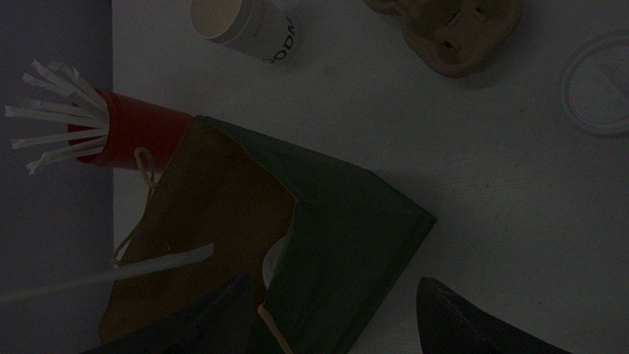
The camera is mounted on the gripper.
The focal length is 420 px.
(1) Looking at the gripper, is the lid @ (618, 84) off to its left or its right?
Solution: right
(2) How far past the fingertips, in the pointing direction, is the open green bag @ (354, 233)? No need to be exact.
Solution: 5 inches
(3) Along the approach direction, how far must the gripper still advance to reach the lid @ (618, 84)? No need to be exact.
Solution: 11 inches
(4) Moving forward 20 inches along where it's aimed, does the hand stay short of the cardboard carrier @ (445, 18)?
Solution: no
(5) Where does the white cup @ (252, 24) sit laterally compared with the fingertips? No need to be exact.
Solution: left 4 inches
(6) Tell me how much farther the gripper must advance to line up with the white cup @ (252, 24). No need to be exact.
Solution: 17 inches
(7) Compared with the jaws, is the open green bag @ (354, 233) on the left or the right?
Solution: right
